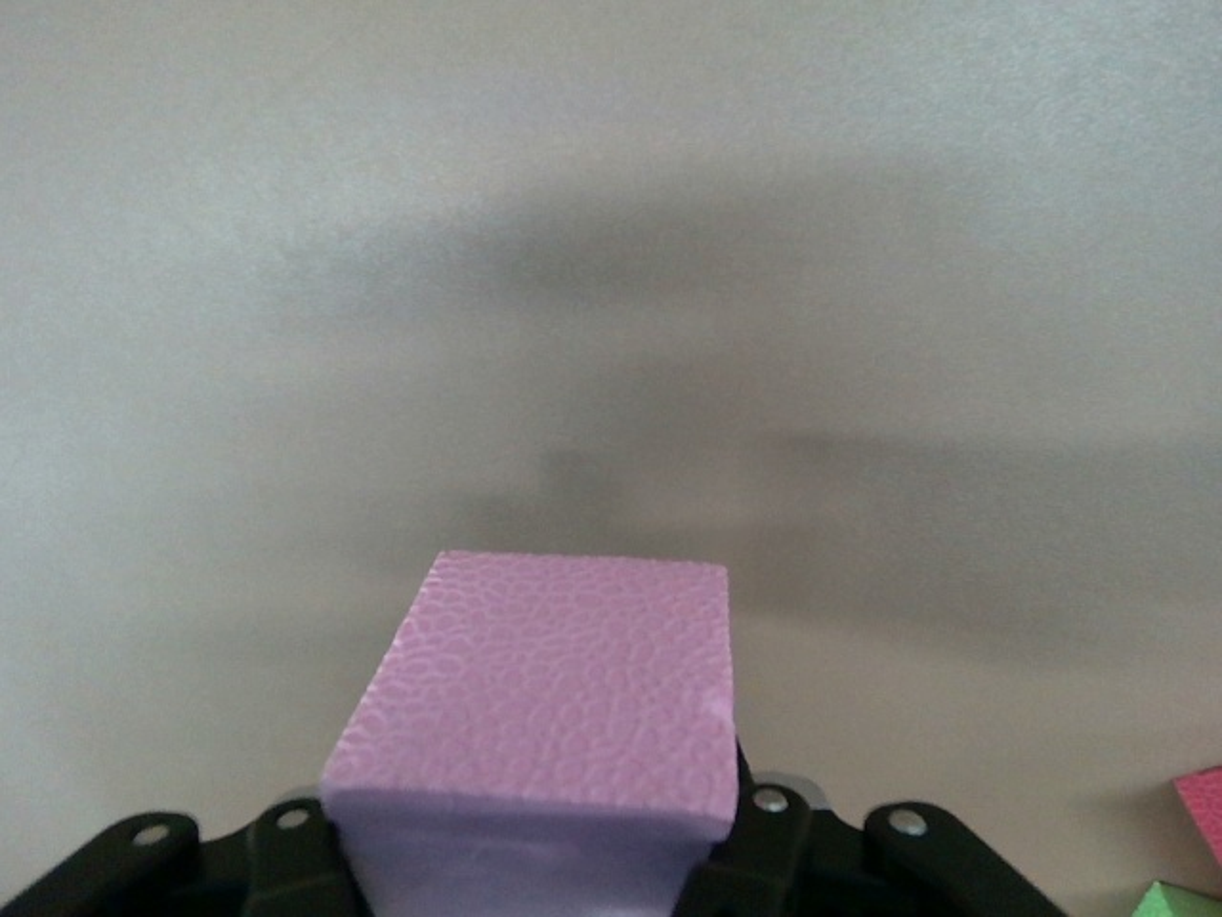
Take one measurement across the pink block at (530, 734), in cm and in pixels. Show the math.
Real size ≈ 6.1 cm
Edge pixels: (342, 734), (734, 734)
Size in pixels = 734 - 342 = 392 px
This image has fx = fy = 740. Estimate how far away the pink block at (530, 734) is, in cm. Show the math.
Distance = focal length · real size / size in pixels = 740 · 6.1 / 392 = 11.5 cm
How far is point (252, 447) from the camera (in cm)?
27.9
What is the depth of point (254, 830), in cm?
10.5
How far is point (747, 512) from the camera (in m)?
0.231
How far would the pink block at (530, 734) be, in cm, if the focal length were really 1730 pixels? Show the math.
Distance = focal length · real size / size in pixels = 1730 · 6.1 / 392 = 26.9 cm
